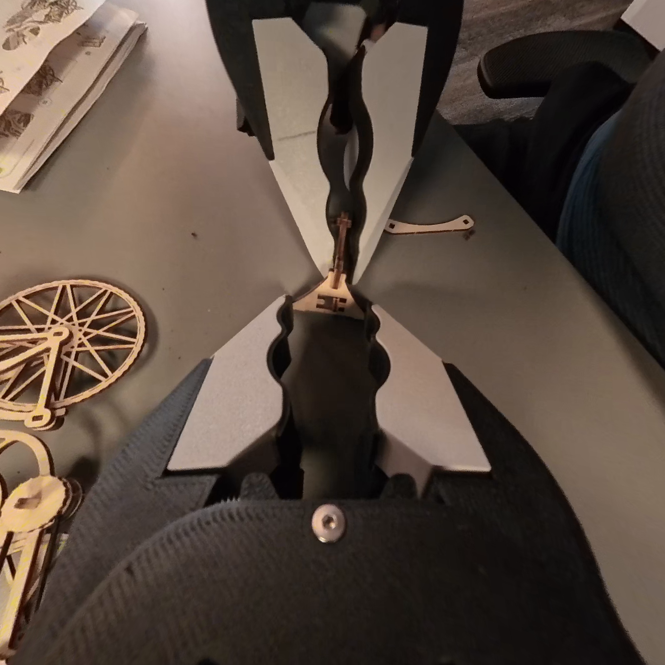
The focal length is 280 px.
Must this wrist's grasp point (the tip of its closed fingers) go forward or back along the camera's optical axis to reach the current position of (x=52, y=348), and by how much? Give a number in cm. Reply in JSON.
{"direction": "back", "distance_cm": 3.1}

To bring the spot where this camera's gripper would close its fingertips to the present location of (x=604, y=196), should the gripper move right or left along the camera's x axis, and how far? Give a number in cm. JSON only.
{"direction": "right", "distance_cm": 17.3}

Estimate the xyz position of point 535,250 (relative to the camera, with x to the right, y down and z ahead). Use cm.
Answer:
(12.6, -5.1, 17.3)

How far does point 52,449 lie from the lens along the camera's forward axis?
12.4 cm

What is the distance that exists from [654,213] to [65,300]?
30.5 cm

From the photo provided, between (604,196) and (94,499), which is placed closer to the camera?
(94,499)

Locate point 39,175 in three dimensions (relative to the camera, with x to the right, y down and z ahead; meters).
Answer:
(-0.173, -0.092, 0.164)

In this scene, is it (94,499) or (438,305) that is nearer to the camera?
(94,499)

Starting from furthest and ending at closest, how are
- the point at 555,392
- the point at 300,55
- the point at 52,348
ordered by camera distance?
the point at 555,392
the point at 52,348
the point at 300,55

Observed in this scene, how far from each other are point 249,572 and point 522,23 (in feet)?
6.907

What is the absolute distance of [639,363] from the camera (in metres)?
0.156

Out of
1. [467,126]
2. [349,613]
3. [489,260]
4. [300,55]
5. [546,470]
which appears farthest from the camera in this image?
[467,126]

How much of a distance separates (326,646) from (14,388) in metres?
0.155

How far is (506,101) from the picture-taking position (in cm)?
114.5

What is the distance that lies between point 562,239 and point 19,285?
356 millimetres

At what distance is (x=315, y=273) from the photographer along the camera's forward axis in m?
0.159

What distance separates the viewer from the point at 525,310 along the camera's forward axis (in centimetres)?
16.1

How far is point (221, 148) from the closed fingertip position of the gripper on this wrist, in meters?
0.128

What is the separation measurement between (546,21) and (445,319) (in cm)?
204.9

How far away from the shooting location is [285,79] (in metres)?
0.102

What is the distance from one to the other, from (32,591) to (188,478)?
0.087 meters

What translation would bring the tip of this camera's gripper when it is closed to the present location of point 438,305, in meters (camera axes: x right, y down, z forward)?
(0.060, 0.000, 0.006)

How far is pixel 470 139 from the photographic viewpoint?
28.3 centimetres

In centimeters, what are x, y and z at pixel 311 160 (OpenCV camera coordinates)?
(-0.9, -7.1, 11.6)

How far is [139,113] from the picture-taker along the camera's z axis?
0.183 metres

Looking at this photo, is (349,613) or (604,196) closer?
(349,613)

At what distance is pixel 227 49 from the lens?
9.6 centimetres
